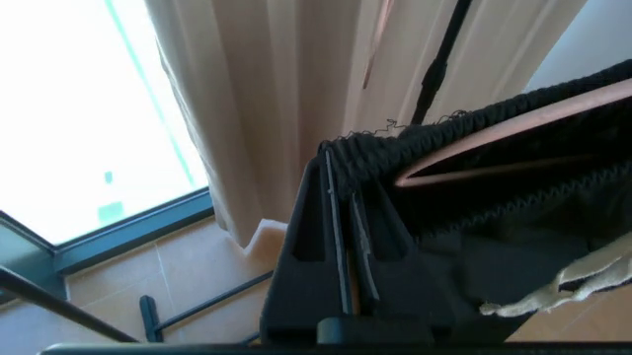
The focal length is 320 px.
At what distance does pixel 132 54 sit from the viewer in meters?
0.759

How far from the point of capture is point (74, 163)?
90.6 centimetres

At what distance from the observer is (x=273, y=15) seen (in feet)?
1.936

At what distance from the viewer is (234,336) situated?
1.002 metres

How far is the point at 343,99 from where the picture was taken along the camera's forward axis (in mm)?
833

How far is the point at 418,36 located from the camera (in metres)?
0.822

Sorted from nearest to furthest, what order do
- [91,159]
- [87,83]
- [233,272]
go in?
[87,83]
[91,159]
[233,272]

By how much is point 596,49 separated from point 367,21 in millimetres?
1000

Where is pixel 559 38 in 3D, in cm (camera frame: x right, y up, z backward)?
(91.9, 52.2, -119.7)

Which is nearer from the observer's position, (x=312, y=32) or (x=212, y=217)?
(x=312, y=32)

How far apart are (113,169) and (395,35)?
0.909m

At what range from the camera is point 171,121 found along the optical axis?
0.965 m

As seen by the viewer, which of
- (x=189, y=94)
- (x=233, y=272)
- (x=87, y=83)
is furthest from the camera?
(x=233, y=272)

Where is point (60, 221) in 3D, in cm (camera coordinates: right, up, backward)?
(-82.0, -14.1, -102.8)

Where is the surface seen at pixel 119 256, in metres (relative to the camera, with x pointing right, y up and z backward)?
(-0.696, -0.284, -1.143)

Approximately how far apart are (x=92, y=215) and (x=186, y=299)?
429 mm

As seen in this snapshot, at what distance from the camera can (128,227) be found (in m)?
1.159

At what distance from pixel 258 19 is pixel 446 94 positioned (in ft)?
2.447

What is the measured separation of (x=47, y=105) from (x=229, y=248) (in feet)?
2.257

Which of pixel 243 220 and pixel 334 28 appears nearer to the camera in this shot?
pixel 334 28

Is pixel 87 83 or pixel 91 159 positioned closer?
pixel 87 83

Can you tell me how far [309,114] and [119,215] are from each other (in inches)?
31.07

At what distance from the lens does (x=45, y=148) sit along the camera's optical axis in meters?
0.830
